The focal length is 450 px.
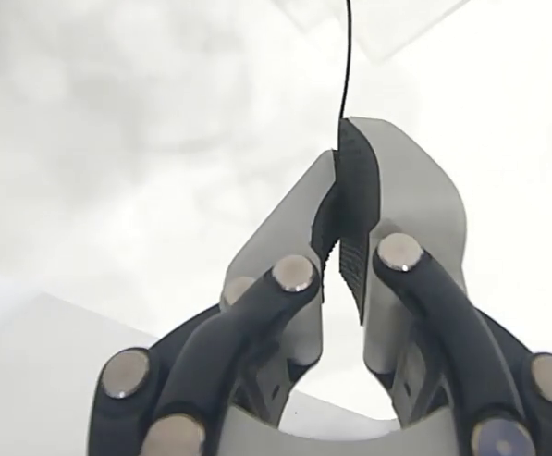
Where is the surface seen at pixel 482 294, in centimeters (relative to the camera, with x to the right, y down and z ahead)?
(16.2, 5.7, 35.6)

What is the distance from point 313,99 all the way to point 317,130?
19 millimetres

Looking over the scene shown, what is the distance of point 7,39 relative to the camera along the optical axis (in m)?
0.170

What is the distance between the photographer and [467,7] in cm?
16.4

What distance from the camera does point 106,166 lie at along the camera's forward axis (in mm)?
223

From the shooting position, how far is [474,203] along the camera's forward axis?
0.267m

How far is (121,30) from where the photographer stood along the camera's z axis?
0.169m

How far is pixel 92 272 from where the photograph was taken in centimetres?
28.7

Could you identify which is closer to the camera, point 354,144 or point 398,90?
point 354,144

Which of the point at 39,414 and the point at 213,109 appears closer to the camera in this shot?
the point at 213,109

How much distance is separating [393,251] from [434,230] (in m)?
0.014

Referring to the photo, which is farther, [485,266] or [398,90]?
[485,266]

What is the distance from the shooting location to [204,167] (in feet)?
0.749

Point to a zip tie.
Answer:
(349, 15)

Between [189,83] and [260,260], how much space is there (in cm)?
12.1

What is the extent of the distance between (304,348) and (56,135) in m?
0.167

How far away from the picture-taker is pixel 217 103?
198mm

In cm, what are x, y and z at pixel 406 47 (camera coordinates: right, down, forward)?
(5.4, -7.5, 17.8)
